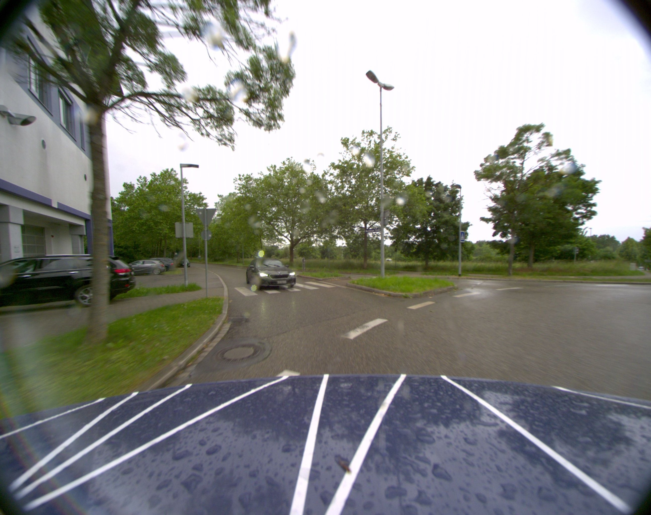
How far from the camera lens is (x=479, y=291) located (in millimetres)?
10241

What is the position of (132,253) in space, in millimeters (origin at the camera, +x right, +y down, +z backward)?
(-36621, -1306, -43025)

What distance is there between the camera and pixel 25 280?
6606 millimetres

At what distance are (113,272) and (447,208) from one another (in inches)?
1013

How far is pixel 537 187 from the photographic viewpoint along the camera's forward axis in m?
15.1

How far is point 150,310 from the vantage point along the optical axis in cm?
717

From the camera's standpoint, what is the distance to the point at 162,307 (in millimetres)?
7640

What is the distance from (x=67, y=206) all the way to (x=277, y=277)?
54.5 feet

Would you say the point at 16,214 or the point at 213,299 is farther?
the point at 16,214

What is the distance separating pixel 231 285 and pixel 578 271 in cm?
2583

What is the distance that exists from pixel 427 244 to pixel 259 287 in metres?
19.1

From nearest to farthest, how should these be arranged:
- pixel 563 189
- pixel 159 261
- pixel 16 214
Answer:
pixel 16 214 → pixel 563 189 → pixel 159 261

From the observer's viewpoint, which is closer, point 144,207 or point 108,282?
point 108,282

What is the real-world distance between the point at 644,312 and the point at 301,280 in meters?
14.6

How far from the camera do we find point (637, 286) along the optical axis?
444 inches

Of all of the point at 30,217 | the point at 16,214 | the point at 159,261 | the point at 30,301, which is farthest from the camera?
the point at 159,261

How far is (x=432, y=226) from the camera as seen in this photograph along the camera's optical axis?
22025 mm

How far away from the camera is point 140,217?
3007 centimetres

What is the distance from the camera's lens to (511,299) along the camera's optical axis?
26.9 feet

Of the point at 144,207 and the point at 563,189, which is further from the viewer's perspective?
the point at 144,207

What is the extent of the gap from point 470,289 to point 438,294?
9.56 feet

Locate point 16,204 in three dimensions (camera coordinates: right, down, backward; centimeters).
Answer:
(-1512, -269, -1114)

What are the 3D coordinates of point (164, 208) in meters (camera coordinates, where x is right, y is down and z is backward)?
(-21.68, -6.93, -30.51)
